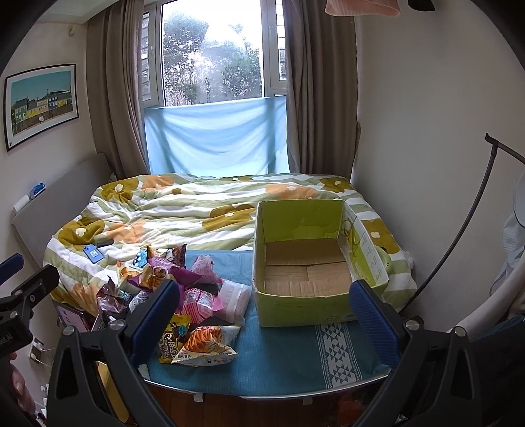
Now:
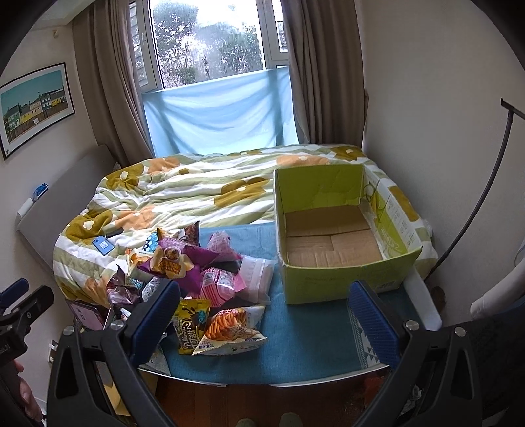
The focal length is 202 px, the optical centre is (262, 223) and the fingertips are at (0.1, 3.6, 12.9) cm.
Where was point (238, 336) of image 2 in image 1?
[213, 349]
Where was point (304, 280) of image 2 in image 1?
[274, 306]
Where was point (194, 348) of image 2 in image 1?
[173, 357]
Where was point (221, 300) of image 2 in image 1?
[200, 317]
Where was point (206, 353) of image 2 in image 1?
[183, 363]
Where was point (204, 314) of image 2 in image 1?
[184, 329]
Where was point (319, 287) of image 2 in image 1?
[288, 313]
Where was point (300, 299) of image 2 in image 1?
[271, 323]
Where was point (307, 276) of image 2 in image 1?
[277, 303]
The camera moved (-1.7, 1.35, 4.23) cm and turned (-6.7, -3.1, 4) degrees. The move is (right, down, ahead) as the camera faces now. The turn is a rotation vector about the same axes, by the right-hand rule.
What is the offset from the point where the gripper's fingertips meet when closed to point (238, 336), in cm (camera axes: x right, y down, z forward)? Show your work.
Match in image 1: (213, 349)
Lens distortion: too large to triangulate
Estimated depth ≈ 26.0 cm
Right of the camera ≈ -3.5 cm
Down from the camera ≈ 16.3 cm
Offset = (right, down, depth) - fingertips = (-3.5, 16.3, 26.0) - (0.1, 3.6, 12.9) = (-3.6, 12.7, 13.1) cm
Between the fingers? no
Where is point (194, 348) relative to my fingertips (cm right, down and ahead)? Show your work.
Match in image 1: (173, 357)
Lens distortion: too large to triangulate
Estimated depth ≈ 27.8 cm
Right of the camera ≈ -11.5 cm
Down from the camera ≈ 20.9 cm
Offset = (right, down, depth) - fingertips = (-11.5, 20.9, 27.8) - (0.1, 3.6, 12.9) = (-11.6, 17.3, 14.9) cm
Between the fingers? no
